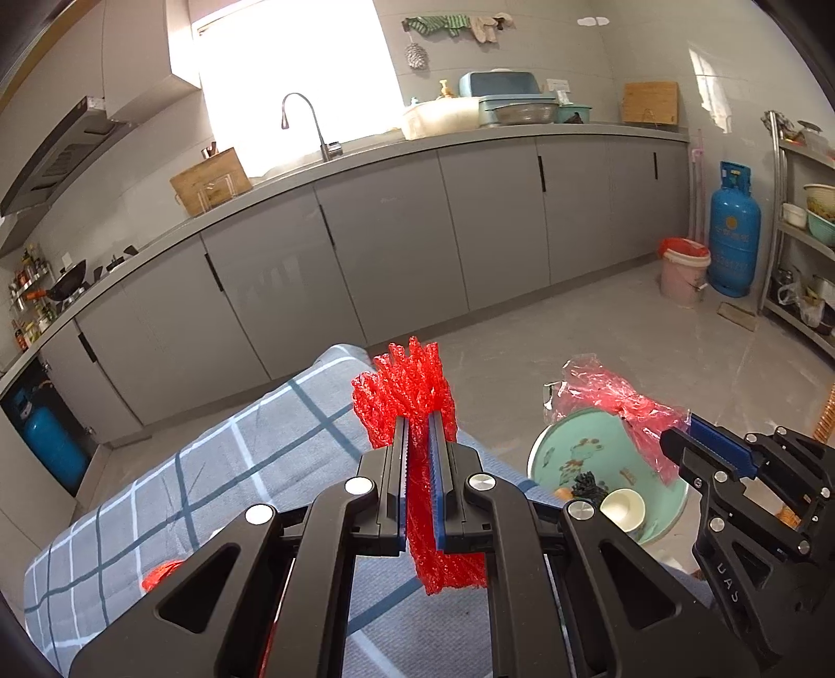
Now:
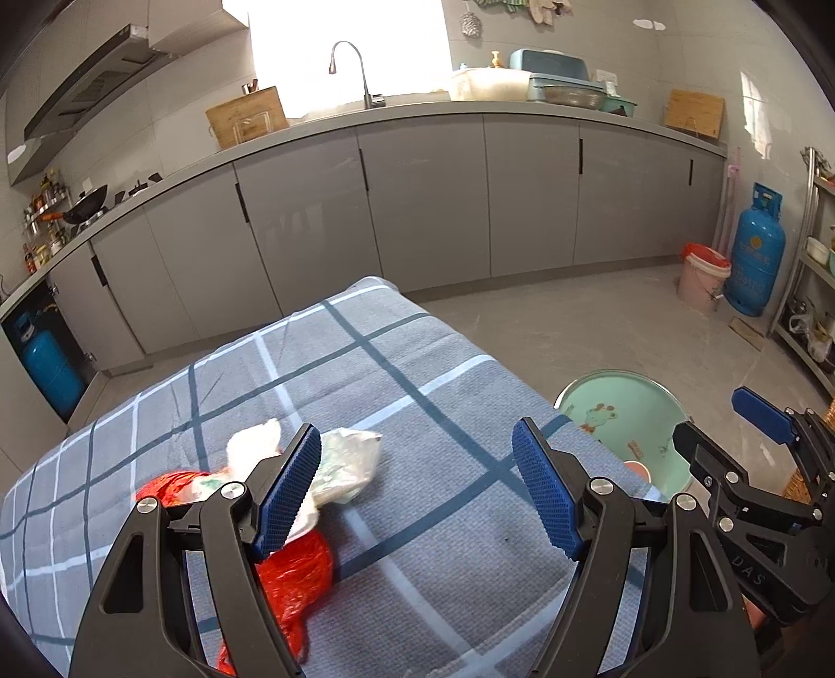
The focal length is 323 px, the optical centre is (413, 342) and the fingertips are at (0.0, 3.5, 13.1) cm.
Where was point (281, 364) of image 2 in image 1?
[255, 451]
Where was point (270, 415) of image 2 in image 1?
[249, 504]
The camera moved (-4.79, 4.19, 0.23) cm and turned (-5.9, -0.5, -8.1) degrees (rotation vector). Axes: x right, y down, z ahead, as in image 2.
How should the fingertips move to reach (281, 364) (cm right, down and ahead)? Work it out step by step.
Same point in image 1: (255, 451)
Lens distortion: too large to triangulate
Depth ≈ 34.4 cm
Right of the camera ≈ -15.0 cm
Down from the camera ≈ 2.6 cm
From the fingertips = (right, down, depth) − fingertips = (-15.0, 2.6, 34.4) − (0.0, 3.5, 13.1) = (-15.0, -0.9, 21.3) cm
Between the fingers? no
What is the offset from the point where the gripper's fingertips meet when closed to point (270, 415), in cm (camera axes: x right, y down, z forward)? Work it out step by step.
Same point in image 1: (249, 504)
Lens distortion: too large to triangulate
Depth ≈ 28.5 cm
Right of the camera ≈ -13.9 cm
Down from the camera ≈ 7.1 cm
From the fingertips = (right, down, depth) − fingertips = (-13.9, 7.1, 28.5) − (0.0, 3.5, 13.1) = (-13.9, 3.6, 15.4) cm
Between the fingers? no
